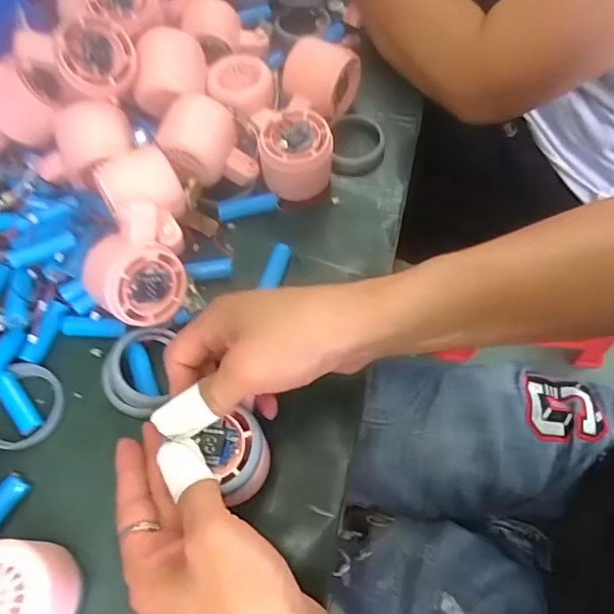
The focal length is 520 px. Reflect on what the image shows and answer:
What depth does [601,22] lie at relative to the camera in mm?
397

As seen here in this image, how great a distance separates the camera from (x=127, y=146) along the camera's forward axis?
1.271ft

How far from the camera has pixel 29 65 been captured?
378 mm

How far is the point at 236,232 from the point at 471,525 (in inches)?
12.83

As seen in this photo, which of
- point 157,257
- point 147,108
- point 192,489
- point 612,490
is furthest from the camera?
point 147,108

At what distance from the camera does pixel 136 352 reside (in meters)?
0.367

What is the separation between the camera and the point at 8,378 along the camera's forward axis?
0.363 m

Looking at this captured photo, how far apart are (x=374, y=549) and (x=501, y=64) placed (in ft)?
1.394

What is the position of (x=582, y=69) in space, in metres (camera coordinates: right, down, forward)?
(0.223, -0.193, 0.426)

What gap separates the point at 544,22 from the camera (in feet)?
1.315

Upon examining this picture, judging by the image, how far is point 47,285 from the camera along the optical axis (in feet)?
1.286

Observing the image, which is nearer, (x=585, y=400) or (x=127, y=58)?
(x=127, y=58)

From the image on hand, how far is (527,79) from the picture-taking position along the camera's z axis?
0.432m

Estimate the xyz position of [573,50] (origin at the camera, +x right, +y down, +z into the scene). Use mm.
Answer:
(210, -202, 413)

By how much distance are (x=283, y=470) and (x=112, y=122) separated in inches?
11.40

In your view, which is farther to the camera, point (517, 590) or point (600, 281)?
point (517, 590)

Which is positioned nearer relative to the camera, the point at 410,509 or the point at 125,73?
the point at 125,73

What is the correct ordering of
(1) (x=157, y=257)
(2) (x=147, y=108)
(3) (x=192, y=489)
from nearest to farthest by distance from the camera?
(3) (x=192, y=489), (1) (x=157, y=257), (2) (x=147, y=108)

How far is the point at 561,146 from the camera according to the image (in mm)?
606

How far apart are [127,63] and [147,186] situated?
10.5 cm

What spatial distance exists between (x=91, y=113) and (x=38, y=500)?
280 millimetres

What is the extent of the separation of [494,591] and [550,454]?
4.64 inches

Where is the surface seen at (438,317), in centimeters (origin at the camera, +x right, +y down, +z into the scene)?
(7.2, 0.6, 28.8)
